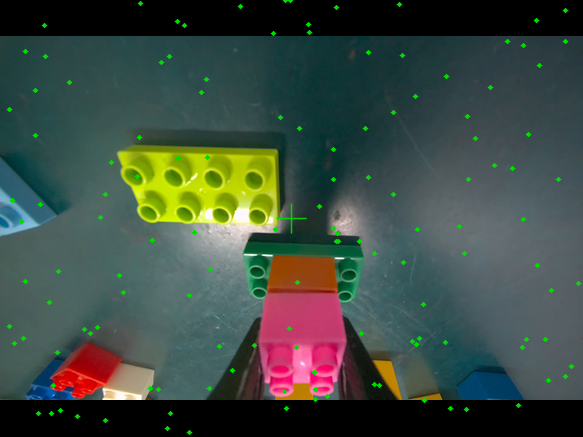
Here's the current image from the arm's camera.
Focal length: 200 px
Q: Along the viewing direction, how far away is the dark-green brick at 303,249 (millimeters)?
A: 110mm.
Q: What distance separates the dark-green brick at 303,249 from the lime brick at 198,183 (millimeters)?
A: 59mm.
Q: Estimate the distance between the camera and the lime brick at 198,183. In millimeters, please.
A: 88mm.
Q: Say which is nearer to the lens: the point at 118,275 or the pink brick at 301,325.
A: The pink brick at 301,325.
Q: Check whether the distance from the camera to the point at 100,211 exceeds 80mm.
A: Yep.
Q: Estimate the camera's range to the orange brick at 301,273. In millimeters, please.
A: 98mm.
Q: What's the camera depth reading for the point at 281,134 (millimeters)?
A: 87mm.
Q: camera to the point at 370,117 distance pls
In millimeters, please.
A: 82mm.
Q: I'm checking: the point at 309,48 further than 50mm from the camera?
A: Yep.
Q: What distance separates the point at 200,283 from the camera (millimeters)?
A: 136mm.
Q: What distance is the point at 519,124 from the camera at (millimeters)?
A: 82mm.
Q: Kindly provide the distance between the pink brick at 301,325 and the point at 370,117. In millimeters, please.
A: 82mm.
